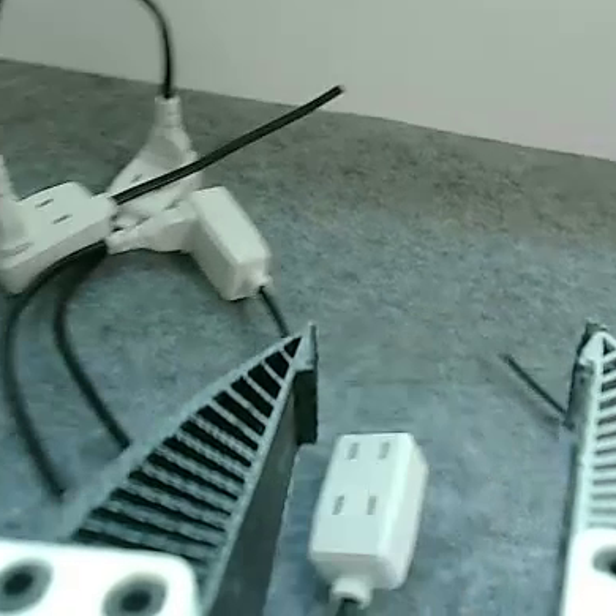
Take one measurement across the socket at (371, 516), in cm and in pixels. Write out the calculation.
True span ≈ 3.6 cm
Edge pixels: (316, 506), (418, 525)
Span in the image = √((418 - 316)² + (525 - 506)²) = 104 px
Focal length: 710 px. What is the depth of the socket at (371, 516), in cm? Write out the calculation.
Distance = focal length × true span / span in the image = 710 × 3.6 / 104 = 24.6 cm
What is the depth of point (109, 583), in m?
0.071
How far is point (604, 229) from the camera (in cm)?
48.7
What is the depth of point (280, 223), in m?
0.400
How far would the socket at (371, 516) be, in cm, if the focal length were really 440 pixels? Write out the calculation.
Distance = focal length × true span / span in the image = 440 × 3.6 / 104 = 15.2 cm
